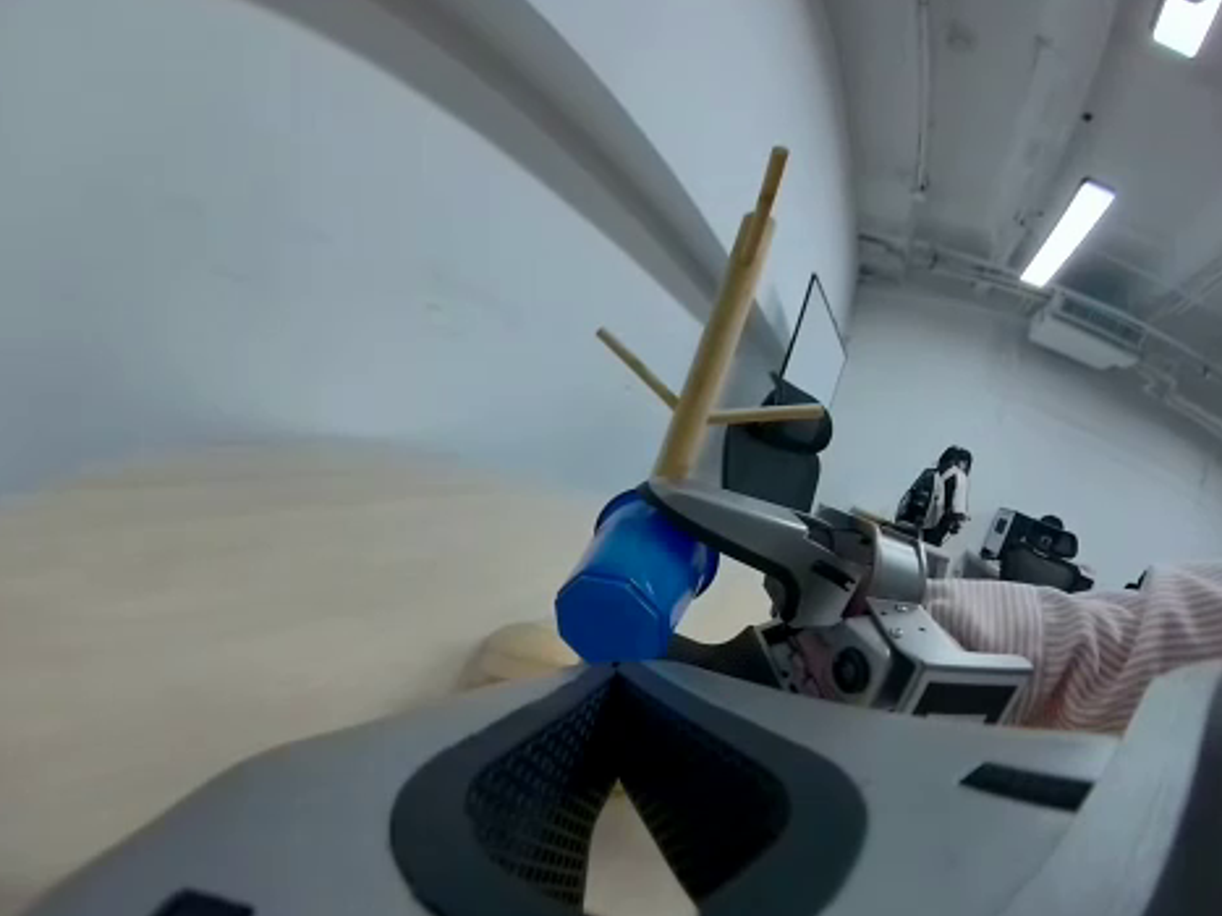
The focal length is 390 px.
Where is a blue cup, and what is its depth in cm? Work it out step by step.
Position in the image: (639, 574)
Endpoints: (582, 557), (679, 619)
Size in pixels = sqrt((679 - 582)**2 + (619 - 557)**2) = 115 px
Actual size ~ 4.7 cm
Depth = focal length * actual size / size in pixels = 390 * 4.7 / 115 = 15.9 cm
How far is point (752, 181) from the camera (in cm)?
109.4
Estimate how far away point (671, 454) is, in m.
0.226
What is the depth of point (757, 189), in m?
1.141
